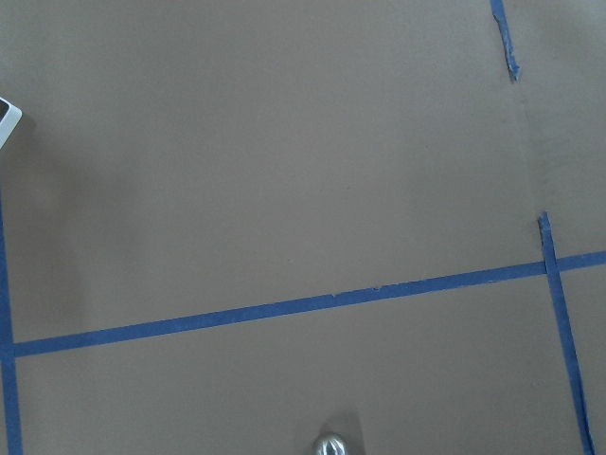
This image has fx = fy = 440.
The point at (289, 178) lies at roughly thirty-three centimetres from the camera.
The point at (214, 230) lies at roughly thirty-two centimetres from the camera.
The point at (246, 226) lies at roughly thirty-three centimetres from the camera.
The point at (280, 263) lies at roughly thirty-two centimetres from the camera.
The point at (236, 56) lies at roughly thirty-four centimetres from the camera.
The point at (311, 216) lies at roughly thirty-three centimetres from the camera.
